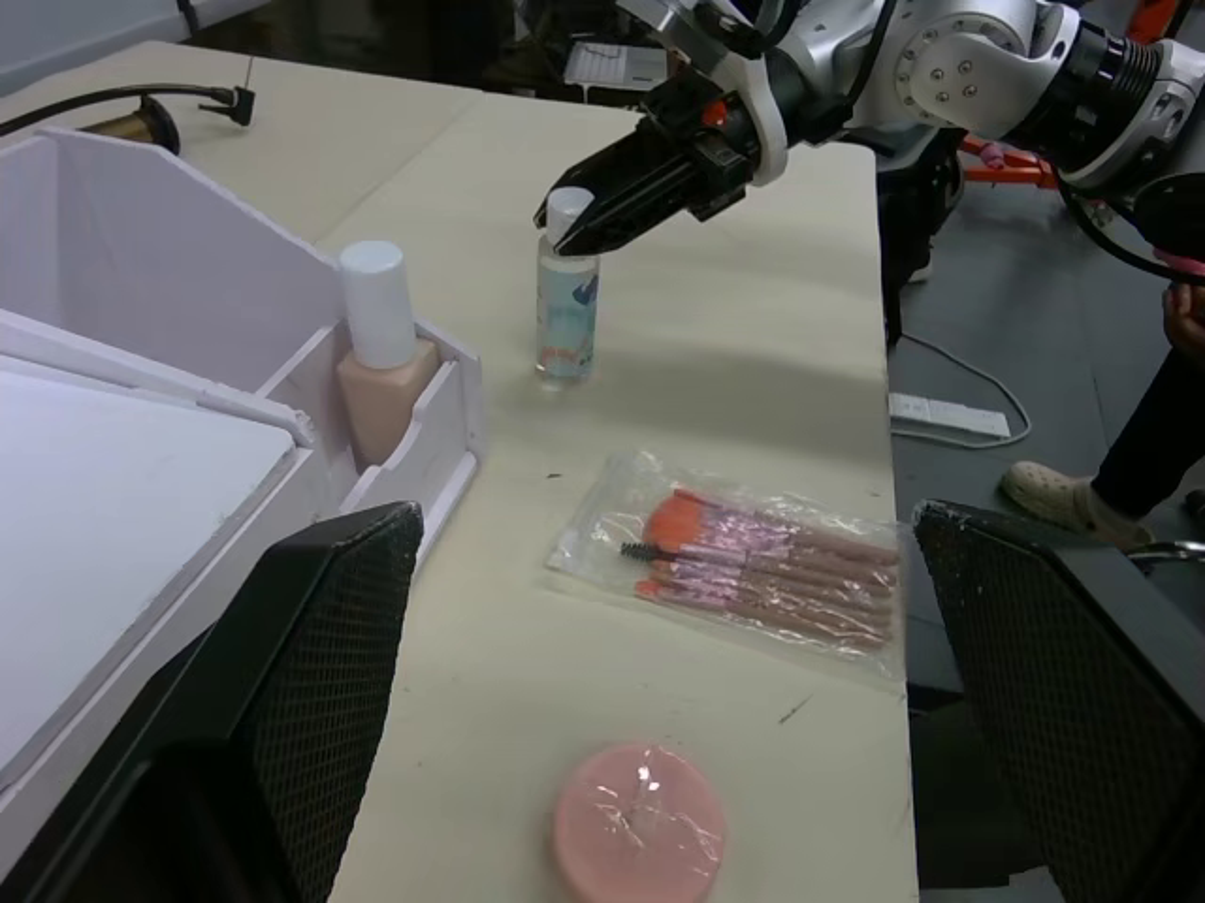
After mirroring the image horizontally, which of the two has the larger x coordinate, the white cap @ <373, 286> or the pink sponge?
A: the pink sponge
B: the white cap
B
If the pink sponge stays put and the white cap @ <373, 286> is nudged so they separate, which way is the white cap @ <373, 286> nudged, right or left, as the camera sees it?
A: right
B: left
B
